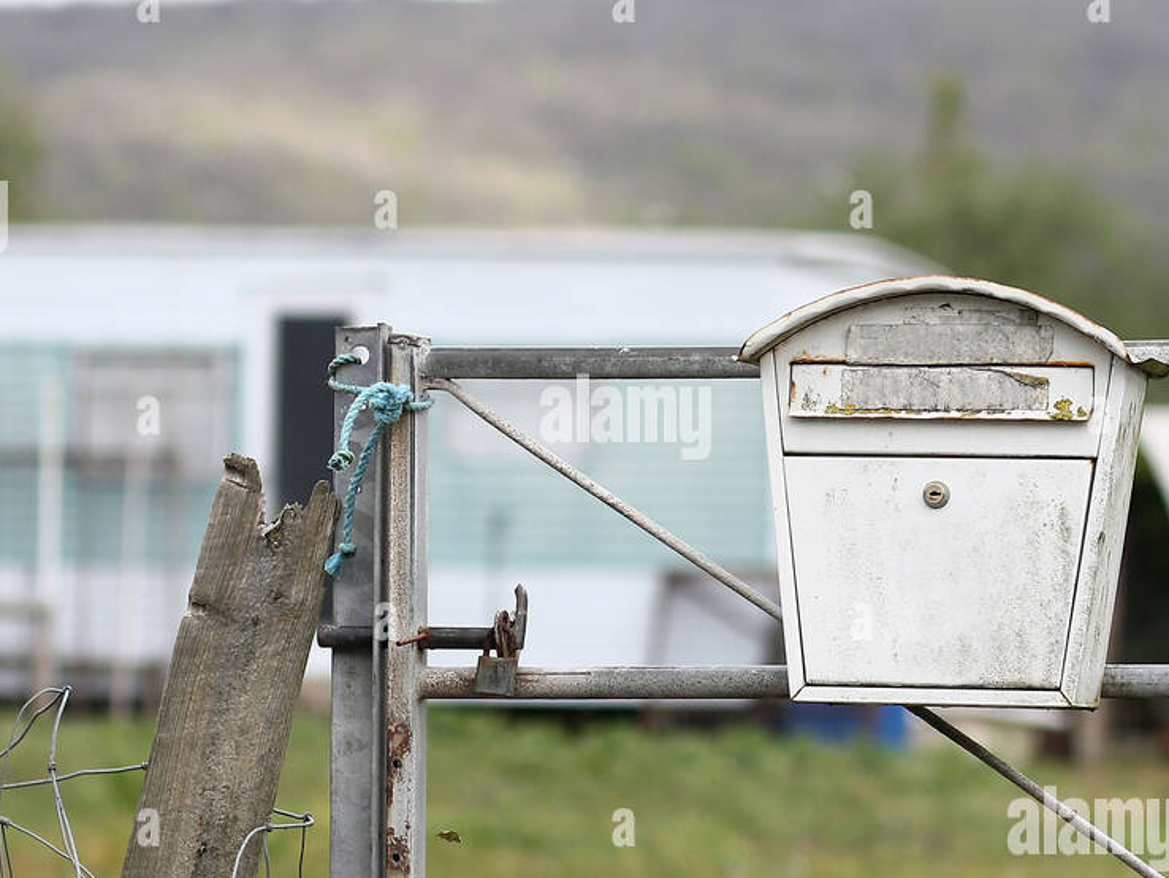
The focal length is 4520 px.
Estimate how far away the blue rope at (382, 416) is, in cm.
651.6
